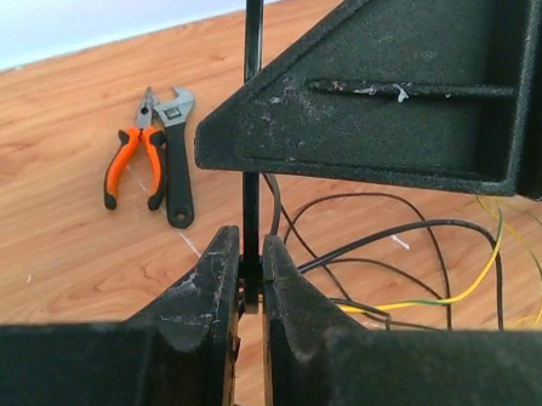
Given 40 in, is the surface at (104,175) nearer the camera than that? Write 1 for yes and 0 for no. 1
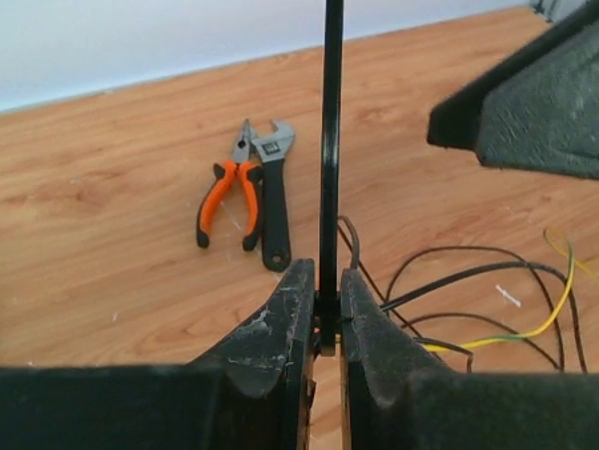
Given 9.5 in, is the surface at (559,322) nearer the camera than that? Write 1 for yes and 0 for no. 0
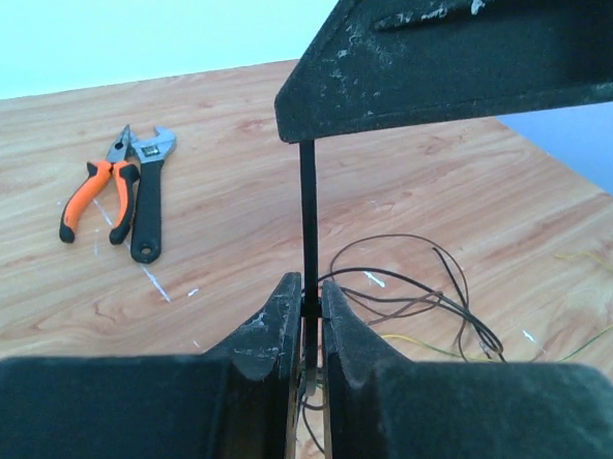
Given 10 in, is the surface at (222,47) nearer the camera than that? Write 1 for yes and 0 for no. 0
